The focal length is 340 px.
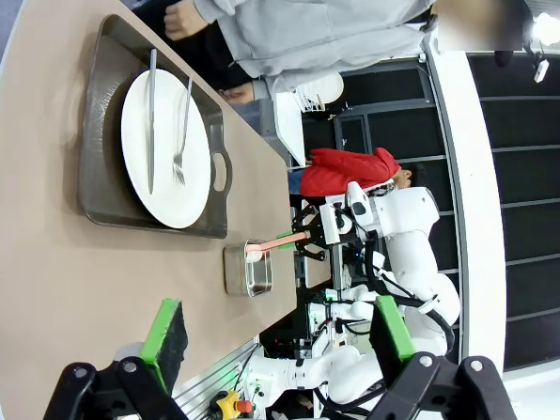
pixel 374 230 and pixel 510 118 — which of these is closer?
pixel 374 230

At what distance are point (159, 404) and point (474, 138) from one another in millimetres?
4685

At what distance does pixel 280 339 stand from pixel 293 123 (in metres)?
1.288

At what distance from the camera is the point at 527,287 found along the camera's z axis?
3.509m

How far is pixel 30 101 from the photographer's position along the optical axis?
277 millimetres

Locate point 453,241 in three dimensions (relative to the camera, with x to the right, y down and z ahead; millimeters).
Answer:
(2268, 403, 4070)

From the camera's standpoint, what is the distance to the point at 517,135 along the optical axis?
144.84 inches

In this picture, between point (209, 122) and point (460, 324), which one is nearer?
point (209, 122)

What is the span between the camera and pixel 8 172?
252 millimetres

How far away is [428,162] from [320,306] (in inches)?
114.87

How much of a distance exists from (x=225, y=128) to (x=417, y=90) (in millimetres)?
4384

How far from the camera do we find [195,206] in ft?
1.897

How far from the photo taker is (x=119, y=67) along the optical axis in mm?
417

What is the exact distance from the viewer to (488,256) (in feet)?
12.193

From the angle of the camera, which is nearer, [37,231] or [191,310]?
[37,231]

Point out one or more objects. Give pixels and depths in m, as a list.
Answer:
- plate [163,148]: 0.503 m

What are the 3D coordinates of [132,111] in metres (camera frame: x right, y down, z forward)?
(-0.200, -0.135, 0.425)

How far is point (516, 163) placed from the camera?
367.2 cm
